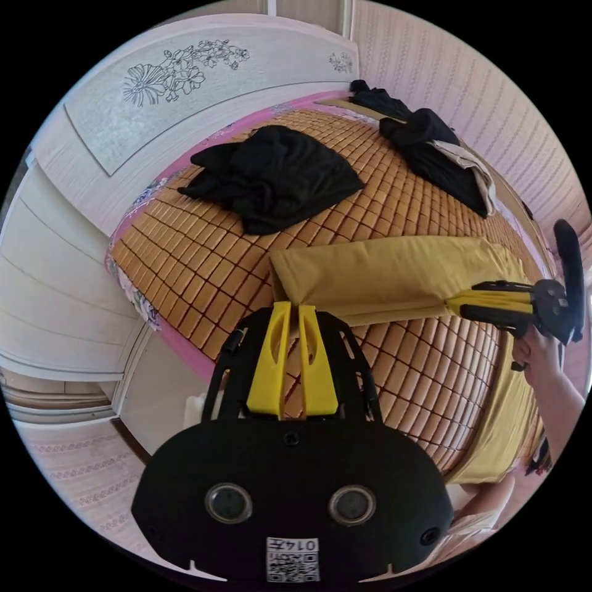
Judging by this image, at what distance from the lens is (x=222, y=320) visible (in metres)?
0.218

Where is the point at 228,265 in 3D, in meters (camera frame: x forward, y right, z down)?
(0.240, -0.104, -0.054)

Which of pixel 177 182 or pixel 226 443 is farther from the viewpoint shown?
pixel 177 182

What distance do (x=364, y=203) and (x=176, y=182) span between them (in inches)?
17.22

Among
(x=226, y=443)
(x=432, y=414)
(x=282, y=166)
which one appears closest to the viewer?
(x=226, y=443)

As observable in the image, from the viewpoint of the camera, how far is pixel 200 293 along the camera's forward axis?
0.227 metres

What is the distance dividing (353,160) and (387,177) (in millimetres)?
95

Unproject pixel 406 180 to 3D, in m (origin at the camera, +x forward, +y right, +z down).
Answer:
(0.320, 0.266, -0.304)

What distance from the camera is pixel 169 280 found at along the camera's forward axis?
0.229m

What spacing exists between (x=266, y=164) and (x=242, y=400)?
329 millimetres

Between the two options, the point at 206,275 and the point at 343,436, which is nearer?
the point at 343,436

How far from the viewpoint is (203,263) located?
0.239 metres

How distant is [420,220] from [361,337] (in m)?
0.277

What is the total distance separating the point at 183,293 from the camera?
0.742 feet

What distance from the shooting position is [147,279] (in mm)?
226

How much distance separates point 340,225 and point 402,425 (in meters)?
0.324

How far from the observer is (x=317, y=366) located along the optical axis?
0.250 feet

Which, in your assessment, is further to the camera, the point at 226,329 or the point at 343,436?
the point at 226,329

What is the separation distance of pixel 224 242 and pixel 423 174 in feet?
1.705

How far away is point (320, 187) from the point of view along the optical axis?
0.257 meters

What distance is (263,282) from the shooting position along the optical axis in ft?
0.771

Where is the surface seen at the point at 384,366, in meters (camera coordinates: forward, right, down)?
(0.208, 0.114, 0.086)

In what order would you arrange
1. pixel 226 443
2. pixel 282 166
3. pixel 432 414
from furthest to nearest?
pixel 282 166 → pixel 432 414 → pixel 226 443
